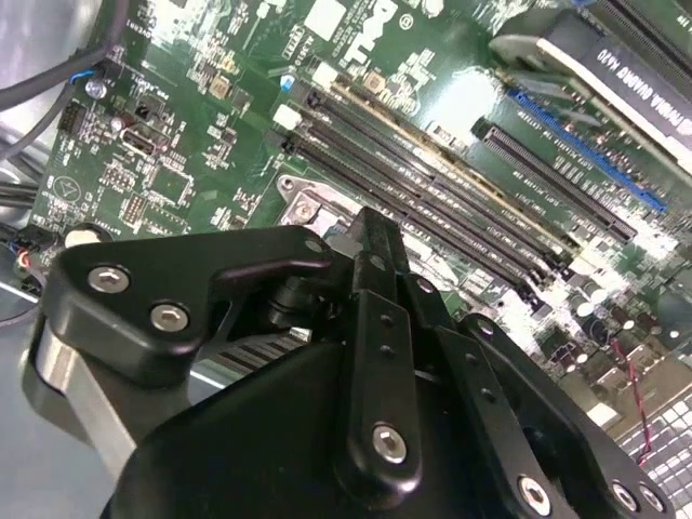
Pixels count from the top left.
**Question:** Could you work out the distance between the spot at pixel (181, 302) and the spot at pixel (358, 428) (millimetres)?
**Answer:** 37mm

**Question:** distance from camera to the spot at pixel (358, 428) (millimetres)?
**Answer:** 63mm

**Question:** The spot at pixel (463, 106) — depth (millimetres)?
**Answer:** 183mm

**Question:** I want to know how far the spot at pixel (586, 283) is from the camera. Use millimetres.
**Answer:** 222mm

